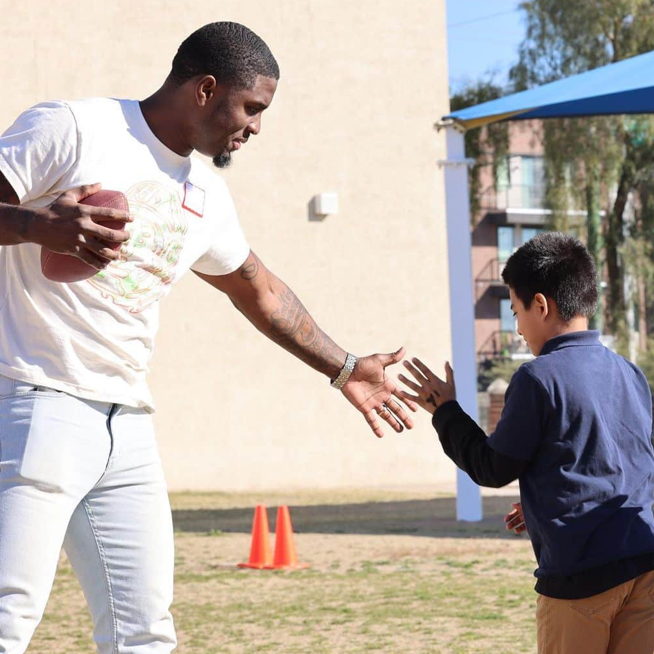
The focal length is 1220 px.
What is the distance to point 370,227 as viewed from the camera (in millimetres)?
20823

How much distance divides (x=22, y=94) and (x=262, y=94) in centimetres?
1691

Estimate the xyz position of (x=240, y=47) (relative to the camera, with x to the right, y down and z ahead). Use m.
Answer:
(-0.23, -0.76, 3.30)

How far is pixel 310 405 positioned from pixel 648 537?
1741 cm

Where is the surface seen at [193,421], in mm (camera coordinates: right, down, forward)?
(-2175, 1541, 19948)

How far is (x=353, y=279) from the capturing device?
2075 centimetres

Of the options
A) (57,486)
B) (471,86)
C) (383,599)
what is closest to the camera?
(57,486)

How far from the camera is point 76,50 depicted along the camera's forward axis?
1954 cm

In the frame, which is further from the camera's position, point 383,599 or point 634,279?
point 634,279

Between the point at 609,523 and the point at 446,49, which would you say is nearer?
the point at 609,523

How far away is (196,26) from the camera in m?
20.2

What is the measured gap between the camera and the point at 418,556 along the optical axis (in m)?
9.28

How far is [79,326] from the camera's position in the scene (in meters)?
3.05

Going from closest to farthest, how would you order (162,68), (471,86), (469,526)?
(469,526), (162,68), (471,86)

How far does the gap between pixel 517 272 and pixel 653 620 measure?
1.00 m

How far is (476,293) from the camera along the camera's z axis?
46.1 meters

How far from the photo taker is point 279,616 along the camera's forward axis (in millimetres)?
6844

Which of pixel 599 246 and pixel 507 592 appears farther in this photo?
pixel 599 246

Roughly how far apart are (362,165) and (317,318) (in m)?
2.78

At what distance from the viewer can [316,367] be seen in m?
4.16

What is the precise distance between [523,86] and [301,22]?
664 cm

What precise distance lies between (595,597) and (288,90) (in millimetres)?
18055

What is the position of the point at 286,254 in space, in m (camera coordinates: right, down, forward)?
(-0.67, -1.21, 20.33)
